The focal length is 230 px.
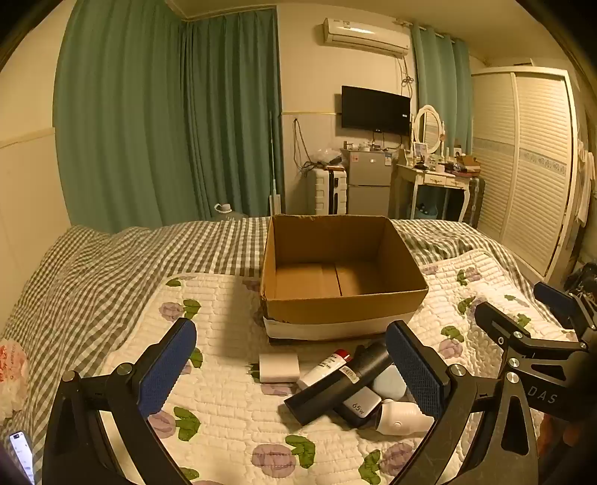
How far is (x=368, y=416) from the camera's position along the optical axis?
21.0 cm

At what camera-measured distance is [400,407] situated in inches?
7.69

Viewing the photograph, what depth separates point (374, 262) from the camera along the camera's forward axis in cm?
45.6

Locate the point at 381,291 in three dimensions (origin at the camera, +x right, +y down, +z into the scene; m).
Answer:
(0.169, 0.068, 0.399)

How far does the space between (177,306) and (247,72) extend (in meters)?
2.30

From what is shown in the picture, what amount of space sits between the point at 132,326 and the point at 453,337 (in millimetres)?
516

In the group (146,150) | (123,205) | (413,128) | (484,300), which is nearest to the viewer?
(484,300)

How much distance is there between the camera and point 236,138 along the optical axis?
200.5 cm

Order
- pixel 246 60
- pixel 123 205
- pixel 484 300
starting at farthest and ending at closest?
pixel 246 60 > pixel 123 205 > pixel 484 300

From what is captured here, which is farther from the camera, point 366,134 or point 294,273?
point 366,134

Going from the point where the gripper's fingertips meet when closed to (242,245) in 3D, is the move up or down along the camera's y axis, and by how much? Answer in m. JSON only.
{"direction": "up", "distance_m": 0.057}

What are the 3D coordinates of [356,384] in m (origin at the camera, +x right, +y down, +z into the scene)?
(0.080, 0.154, 0.236)

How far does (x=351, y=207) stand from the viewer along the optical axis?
1.92 metres

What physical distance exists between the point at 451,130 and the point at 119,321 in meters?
2.95

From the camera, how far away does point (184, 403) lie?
0.21m

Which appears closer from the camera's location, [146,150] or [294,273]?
[294,273]

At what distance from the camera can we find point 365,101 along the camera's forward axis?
1748mm

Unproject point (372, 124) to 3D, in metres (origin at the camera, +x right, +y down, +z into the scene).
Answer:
(0.800, -1.270, 1.863)

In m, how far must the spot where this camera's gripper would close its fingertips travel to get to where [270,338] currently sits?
0.20

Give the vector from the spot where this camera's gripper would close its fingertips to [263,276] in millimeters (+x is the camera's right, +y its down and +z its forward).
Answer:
(-33, -9, 151)

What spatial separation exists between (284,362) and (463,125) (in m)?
2.97

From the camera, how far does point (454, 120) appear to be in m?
1.72

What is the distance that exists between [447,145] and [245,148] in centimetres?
217.7

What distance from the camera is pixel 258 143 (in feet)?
6.73

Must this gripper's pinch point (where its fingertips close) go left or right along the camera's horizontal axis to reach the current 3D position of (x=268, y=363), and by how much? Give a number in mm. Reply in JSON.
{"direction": "left", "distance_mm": 29}

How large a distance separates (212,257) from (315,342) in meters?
0.28
